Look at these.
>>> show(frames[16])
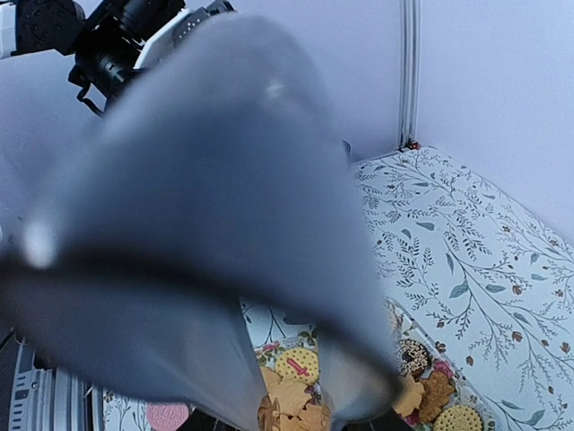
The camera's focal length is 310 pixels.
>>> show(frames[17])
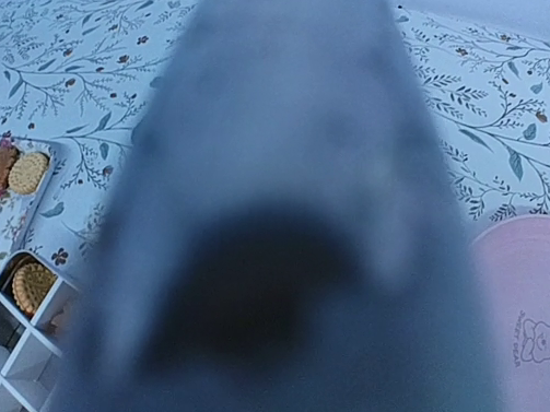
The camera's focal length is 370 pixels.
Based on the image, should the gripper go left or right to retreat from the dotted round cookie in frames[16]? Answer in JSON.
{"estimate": "left"}
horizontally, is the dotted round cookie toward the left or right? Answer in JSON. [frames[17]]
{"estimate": "left"}
